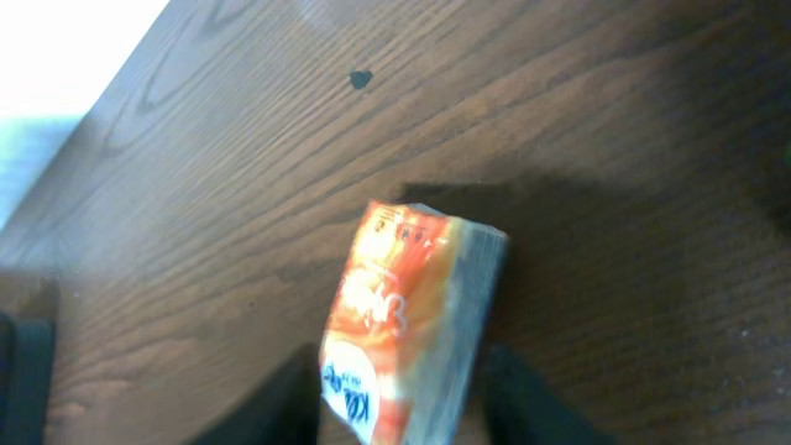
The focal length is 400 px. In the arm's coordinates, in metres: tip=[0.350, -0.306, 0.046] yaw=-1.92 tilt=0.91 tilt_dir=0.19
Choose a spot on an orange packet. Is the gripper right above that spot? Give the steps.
Orange packet: pixel (404, 325)
Spot straight below the gripper: (396, 364)
Error right in the image ≈ 0.001 m
Error up in the image ≈ 0.009 m
Image right, in the arm's axes = (cos(yaw), sin(yaw)) = (cos(-1.92), sin(-1.92)) = (-0.342, -0.940)
Image up, in the arm's axes = (-sin(yaw), cos(yaw)) = (0.940, -0.342)
Move = error right × image right + error up × image up = 0.001 × (-0.342, -0.940) + 0.009 × (0.940, -0.342) = (0.008, -0.004) m
Target = tip + move = (0.350, -0.306) + (0.008, -0.004) = (0.358, -0.310) m
Length of the move = √(0.008² + (-0.004)²) = 0.009 m
Lined up (within 0.02 m)? 0.009 < 0.02, so yes
